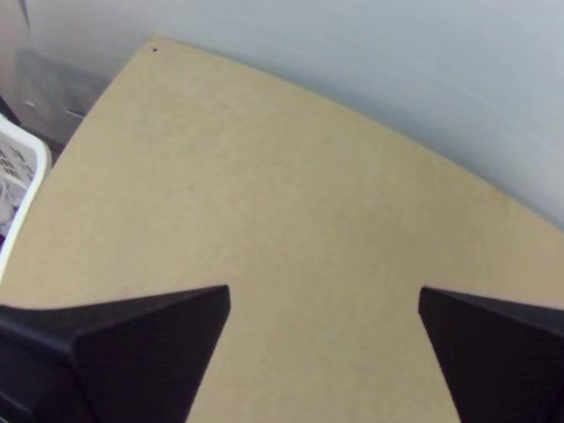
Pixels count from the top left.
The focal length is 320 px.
The range from the camera to the spot at (462, 58) is 305 mm.
The spot at (462, 58) lies at a distance from the spot at (137, 244) of about 423 mm.
The picture puts the spot at (137, 244) at a depth of 321 mm.
The spot at (209, 53) is at a depth of 420 mm.
Measured from the camera, the closer of the spot at (411, 68) and the spot at (454, 166) is the spot at (411, 68).
The distance between the lens and the spot at (288, 100) is 411 mm.
The spot at (482, 209) has a depth from the camera of 410 mm.
